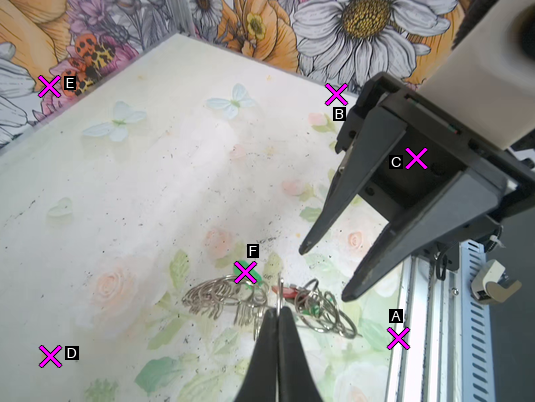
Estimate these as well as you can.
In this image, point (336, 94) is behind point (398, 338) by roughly 24.5 cm.
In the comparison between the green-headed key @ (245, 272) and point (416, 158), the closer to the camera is point (416, 158).
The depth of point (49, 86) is 48.3 cm.
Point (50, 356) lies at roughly 28.9 cm from the camera.
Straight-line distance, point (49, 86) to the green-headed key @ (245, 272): 54.5 cm.
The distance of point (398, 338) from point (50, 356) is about 44.1 cm.
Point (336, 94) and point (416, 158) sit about 49.9 cm from each other.
